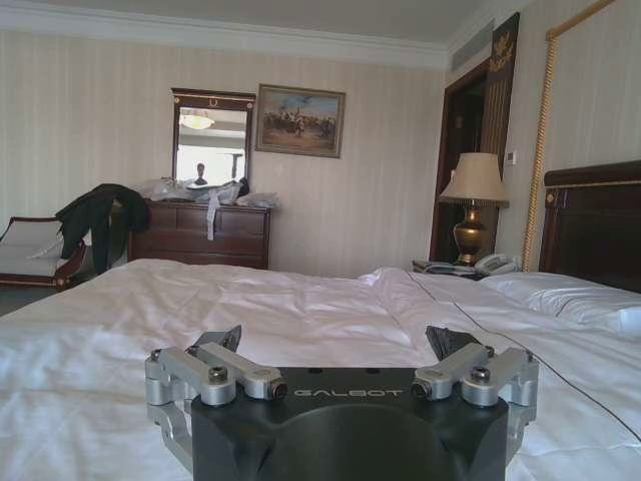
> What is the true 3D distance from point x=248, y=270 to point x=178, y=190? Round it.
approximately 1.8 metres
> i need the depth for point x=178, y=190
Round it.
approximately 3.3 metres
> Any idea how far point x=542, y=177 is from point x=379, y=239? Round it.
approximately 1.8 metres
